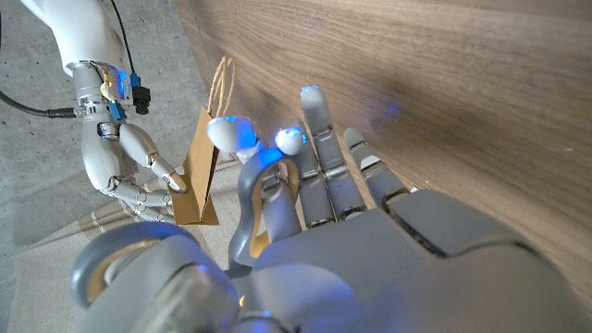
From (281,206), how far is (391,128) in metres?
0.141

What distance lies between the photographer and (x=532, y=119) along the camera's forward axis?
0.364 feet

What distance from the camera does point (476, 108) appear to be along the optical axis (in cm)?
12.9

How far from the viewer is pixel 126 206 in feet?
2.815

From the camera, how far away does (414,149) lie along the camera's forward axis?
6.98 inches

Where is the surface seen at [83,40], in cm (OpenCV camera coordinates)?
(-31.6, -18.4, 31.4)

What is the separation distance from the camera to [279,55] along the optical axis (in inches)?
11.49

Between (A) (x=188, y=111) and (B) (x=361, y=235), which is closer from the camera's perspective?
(B) (x=361, y=235)

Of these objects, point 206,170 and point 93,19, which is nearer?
point 206,170

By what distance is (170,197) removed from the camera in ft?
0.996

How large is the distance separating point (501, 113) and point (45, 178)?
3.819 feet

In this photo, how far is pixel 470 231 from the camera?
5.8 cm

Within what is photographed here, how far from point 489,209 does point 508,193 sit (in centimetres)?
1.8

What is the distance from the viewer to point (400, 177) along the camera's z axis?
0.202 metres

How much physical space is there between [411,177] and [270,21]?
0.249 meters

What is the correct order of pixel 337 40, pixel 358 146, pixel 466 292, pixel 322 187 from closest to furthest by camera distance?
1. pixel 466 292
2. pixel 322 187
3. pixel 358 146
4. pixel 337 40

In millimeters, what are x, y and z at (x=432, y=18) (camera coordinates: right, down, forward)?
(88, -88, 129)

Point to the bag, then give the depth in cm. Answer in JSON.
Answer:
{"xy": [200, 176], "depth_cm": 30.6}
